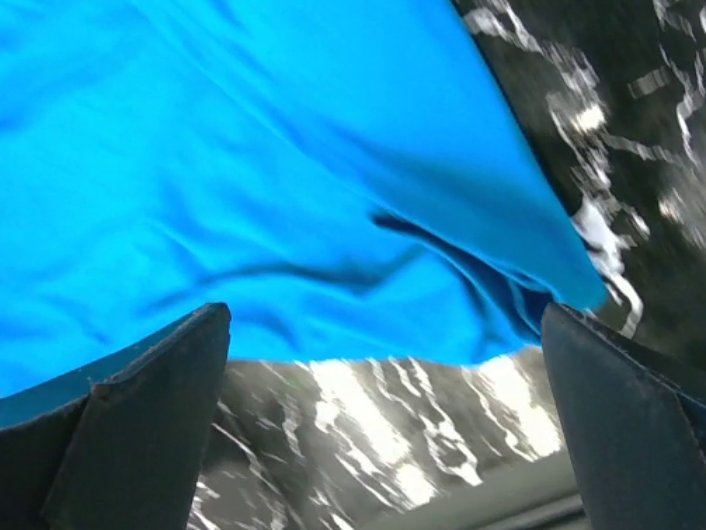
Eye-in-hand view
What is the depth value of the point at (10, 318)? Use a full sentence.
The estimated depth of the point at (10, 318) from the camera is 45.8 cm.

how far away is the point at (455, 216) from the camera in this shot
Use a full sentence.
The estimated depth of the point at (455, 216) from the camera is 26.7 cm.

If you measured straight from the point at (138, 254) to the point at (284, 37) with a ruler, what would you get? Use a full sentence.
In the real scene, the point at (138, 254) and the point at (284, 37) are separated by 17.4 cm, point to point.

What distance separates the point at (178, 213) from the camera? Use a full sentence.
The depth of the point at (178, 213) is 35.2 cm.

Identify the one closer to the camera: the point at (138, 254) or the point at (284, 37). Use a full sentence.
The nearer to the camera, of the point at (138, 254) and the point at (284, 37), is the point at (284, 37).

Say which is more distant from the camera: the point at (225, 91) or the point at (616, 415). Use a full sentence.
Of the point at (225, 91) and the point at (616, 415), the one sitting further away is the point at (225, 91).

